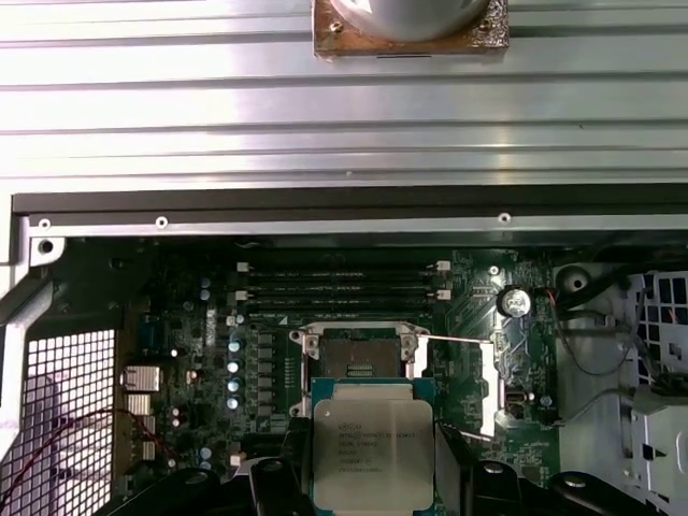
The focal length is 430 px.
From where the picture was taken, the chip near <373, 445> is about 15 cm away.
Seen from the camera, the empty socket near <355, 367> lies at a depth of 31 cm.
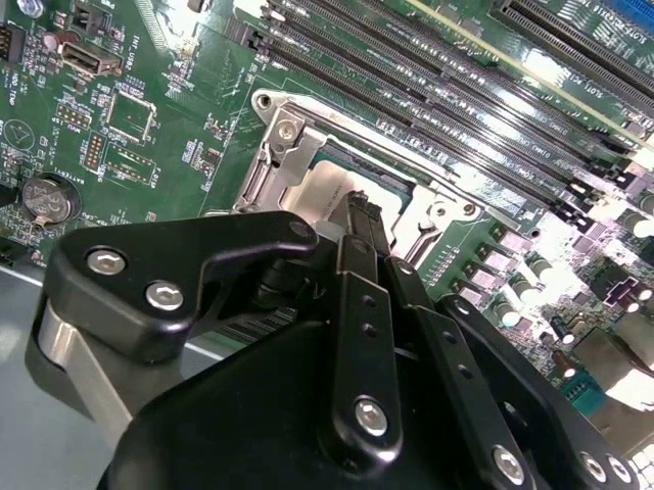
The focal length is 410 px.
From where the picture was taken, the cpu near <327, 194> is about 16 cm away.
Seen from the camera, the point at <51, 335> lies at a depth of 7 cm.
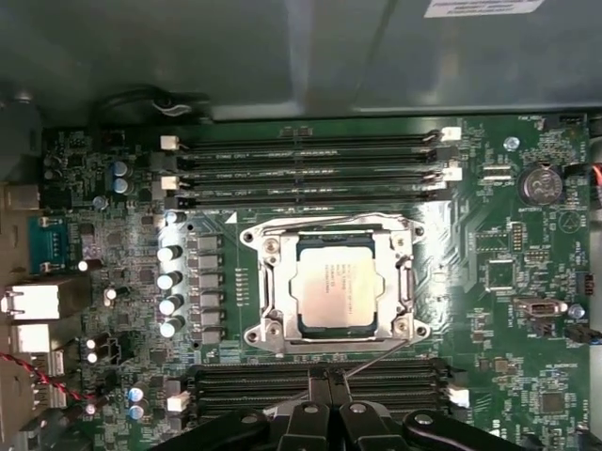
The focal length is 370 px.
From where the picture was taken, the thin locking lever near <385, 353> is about 21 cm away.
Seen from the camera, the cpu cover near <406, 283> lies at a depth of 20 cm.
